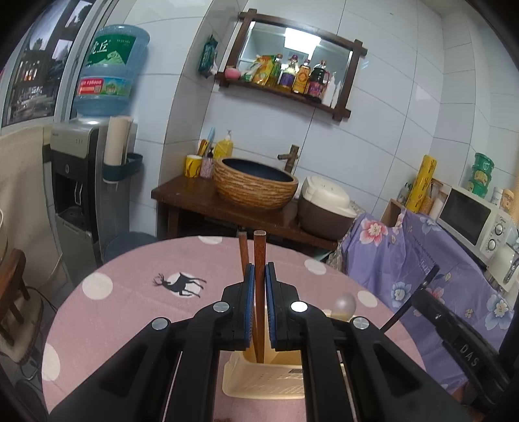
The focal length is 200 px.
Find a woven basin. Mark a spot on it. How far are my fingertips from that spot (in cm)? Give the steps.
Where the fingertips would meet: pixel (259, 269), depth ≈ 13.1 cm
Woven basin: pixel (249, 183), depth ≈ 72.5 cm
Ahead = object depth − fingertip depth = 72.5 − 13.1 = 59.4 cm
Right of the fingertips ≈ -3.9 cm
Down from the fingertips ≈ -15.9 cm
Distance = √(ahead² + right² + down²) = √(59.4² + (-3.9)² + (-15.9)²) = 61.6 cm
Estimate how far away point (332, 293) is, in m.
0.470
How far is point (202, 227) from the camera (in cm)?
95.6
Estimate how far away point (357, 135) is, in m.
1.004
